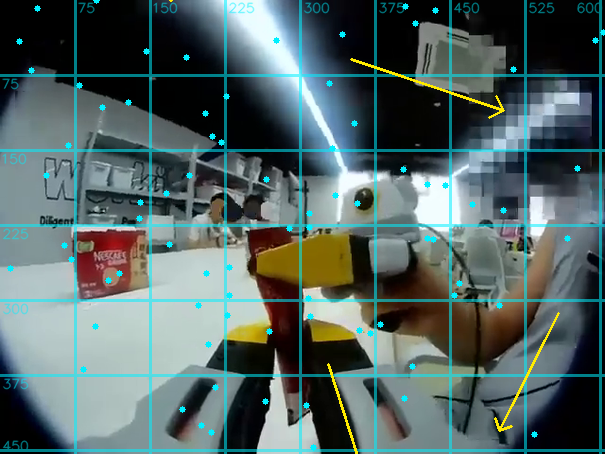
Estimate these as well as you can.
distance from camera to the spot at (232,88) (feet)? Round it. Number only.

7

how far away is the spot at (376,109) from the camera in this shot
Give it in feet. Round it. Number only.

8

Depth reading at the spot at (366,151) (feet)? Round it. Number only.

13

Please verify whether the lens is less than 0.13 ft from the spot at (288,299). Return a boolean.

false

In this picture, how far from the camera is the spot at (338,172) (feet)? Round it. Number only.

17

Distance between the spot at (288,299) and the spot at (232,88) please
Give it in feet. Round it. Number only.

9

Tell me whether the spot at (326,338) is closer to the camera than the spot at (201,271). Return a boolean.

true

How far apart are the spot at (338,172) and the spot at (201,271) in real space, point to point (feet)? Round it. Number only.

16

